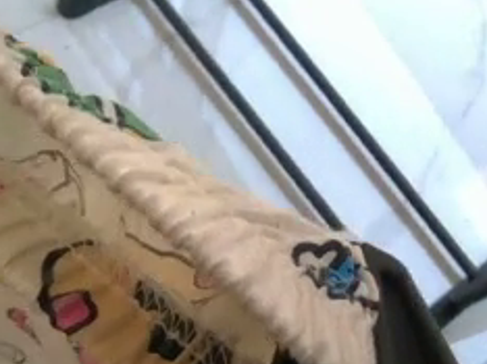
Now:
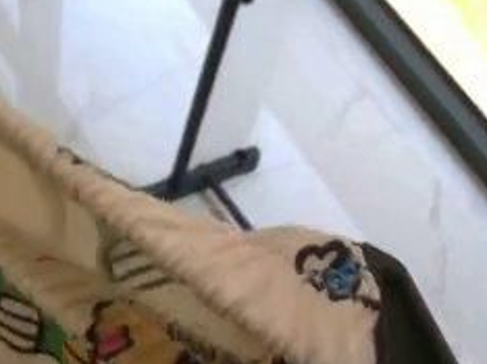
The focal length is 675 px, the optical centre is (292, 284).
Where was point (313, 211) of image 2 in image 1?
out of view
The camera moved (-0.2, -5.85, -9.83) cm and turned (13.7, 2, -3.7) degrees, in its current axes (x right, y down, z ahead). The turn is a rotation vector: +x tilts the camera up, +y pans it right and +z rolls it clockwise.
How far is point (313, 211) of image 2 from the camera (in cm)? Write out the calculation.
Match in image 1: out of view, so can't triangulate
Depth by eye ≈ 108.9 cm
